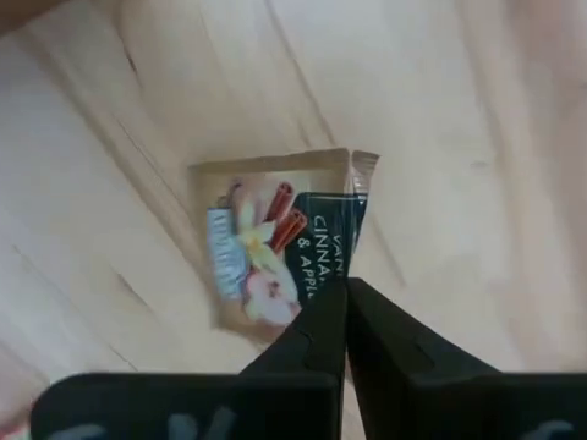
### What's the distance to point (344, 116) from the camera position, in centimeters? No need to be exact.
Approximately 15 centimeters.

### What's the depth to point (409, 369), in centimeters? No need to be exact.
Roughly 6 centimeters.

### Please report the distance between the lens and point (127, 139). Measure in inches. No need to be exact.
I'd estimate 6 inches.

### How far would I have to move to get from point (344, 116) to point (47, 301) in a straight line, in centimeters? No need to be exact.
It comes to 14 centimeters.

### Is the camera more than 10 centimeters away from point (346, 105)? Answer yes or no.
Yes.

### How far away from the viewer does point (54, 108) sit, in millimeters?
It's roughly 134 millimeters from the lens.

